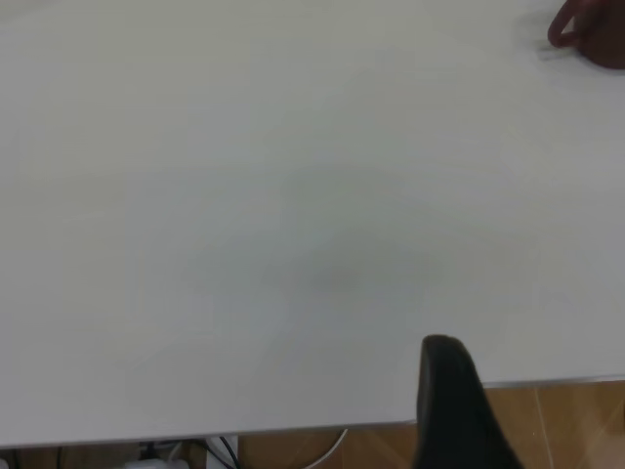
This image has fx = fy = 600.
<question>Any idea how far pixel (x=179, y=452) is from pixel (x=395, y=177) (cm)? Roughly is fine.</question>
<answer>104 centimeters.</answer>
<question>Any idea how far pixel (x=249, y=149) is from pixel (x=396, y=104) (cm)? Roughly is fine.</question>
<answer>15 centimeters.</answer>
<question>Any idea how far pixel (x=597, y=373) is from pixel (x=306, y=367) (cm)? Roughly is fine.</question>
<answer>22 centimeters.</answer>
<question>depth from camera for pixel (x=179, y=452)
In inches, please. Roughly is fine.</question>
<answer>53 inches.</answer>
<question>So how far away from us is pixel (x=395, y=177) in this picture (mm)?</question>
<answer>540 millimeters.</answer>
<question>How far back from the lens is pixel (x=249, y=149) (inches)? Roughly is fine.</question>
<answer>22 inches.</answer>
